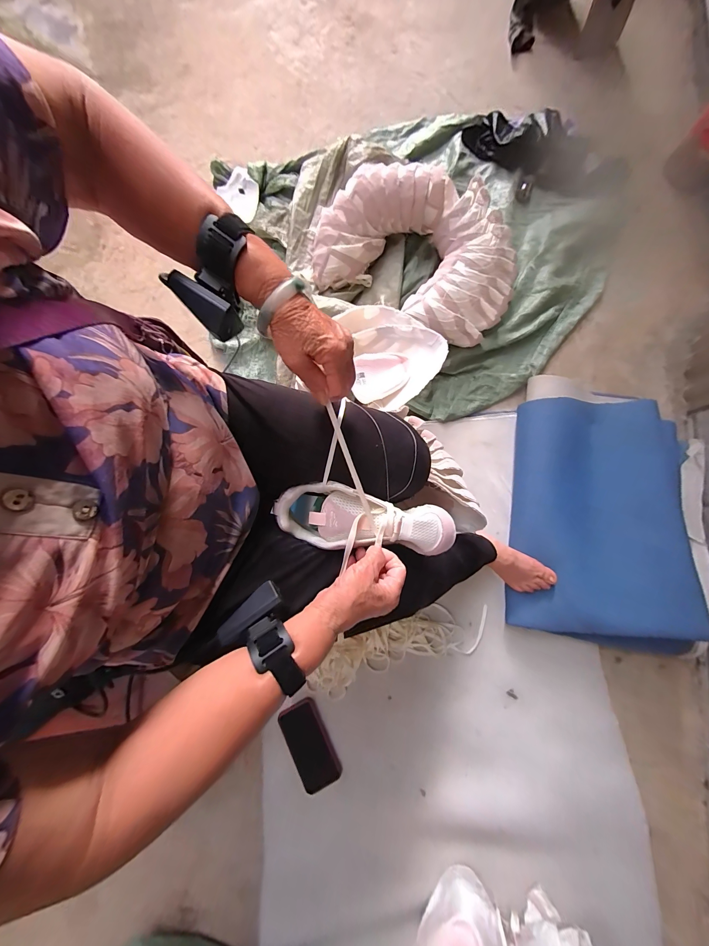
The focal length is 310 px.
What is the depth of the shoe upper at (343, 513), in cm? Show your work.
Edges: (275, 503), (453, 545)
Physical size ≈ 23.8 cm
Size in the image = √((453 − 275)² + (545 − 503)²) = 183 px
Distance from the camera = focal length × physical size / size in the image = 310 × 23.8 / 183 = 40.3 cm
